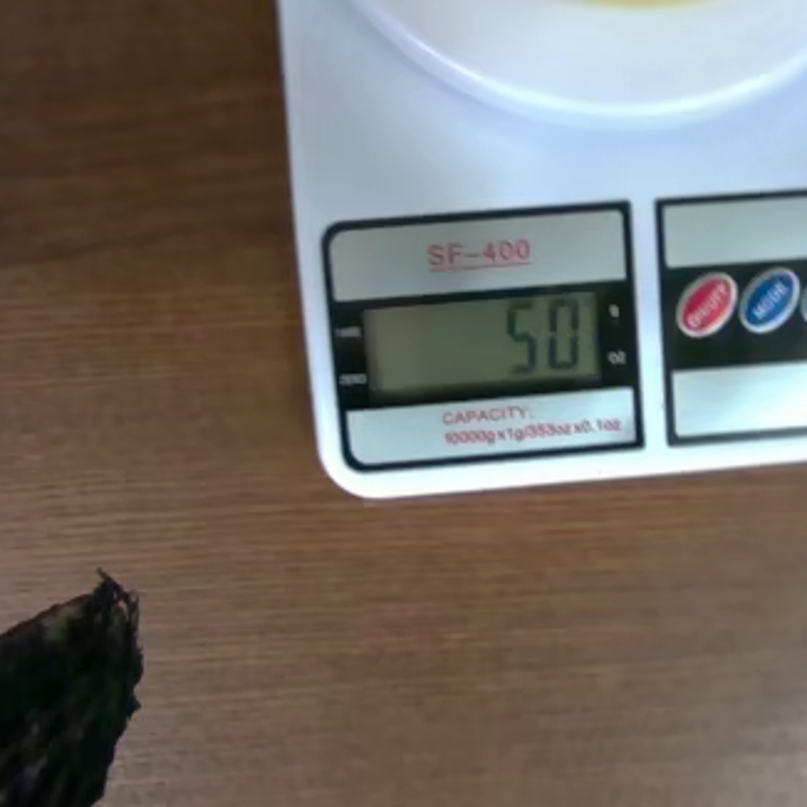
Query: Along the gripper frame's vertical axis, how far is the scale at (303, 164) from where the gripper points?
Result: Move 1.3 in up.
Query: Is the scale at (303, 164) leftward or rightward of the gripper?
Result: I'm going with left.
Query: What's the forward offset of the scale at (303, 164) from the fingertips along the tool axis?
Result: 4.2 in ahead.
